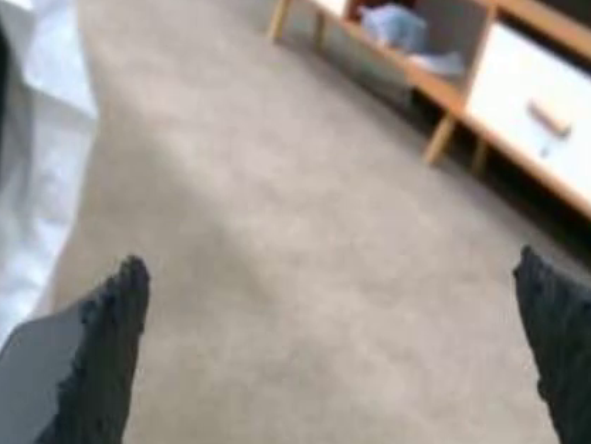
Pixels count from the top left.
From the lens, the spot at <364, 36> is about 2.16 meters away.
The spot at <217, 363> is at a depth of 0.96 meters.
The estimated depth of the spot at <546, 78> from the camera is 1.72 meters.
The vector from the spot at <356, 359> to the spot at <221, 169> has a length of 0.54 meters.
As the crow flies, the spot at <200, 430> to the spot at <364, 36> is 1.50 meters.
